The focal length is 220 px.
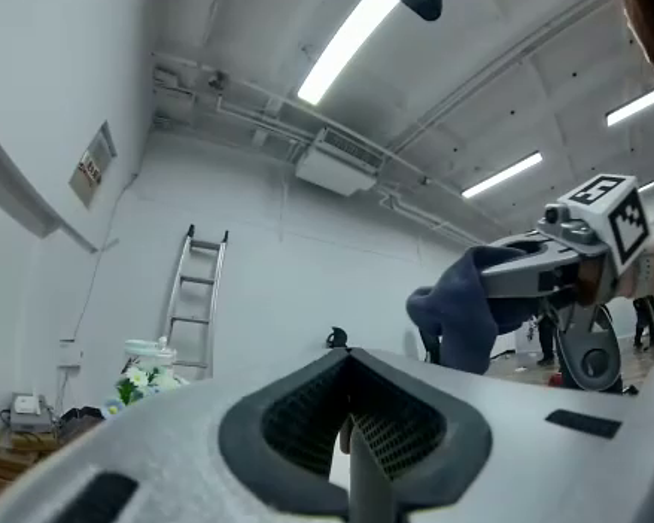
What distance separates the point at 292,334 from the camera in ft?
7.936

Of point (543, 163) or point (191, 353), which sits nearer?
point (191, 353)

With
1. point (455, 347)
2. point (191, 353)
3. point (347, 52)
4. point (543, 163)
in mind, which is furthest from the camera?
point (543, 163)

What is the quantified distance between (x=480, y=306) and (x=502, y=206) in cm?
594.0

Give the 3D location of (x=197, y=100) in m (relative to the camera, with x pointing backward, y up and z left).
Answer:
(-1.921, 1.690, 1.436)

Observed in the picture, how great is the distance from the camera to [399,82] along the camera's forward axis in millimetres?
1966

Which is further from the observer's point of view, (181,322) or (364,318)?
(364,318)

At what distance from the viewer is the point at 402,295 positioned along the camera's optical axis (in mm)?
3429

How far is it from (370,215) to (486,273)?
349.9cm

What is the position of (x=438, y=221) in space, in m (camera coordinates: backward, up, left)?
(-3.539, 0.675, -1.911)

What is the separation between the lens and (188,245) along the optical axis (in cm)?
200.6

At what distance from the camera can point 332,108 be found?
7.821ft

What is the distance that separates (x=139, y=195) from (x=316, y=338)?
2.448 meters

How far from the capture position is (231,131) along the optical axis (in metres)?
2.511

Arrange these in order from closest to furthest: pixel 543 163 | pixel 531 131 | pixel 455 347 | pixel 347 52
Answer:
pixel 455 347, pixel 347 52, pixel 531 131, pixel 543 163

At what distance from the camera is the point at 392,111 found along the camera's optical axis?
2.347 meters

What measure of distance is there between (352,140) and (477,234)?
411.6cm

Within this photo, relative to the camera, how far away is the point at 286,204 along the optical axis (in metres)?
2.798

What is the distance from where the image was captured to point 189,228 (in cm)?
204.9

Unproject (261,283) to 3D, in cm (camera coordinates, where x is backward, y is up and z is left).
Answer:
(-239.8, -24.4, 70.4)

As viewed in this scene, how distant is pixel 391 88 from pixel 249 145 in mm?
1863

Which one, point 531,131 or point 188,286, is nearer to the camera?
point 188,286

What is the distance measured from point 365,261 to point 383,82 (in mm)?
2328
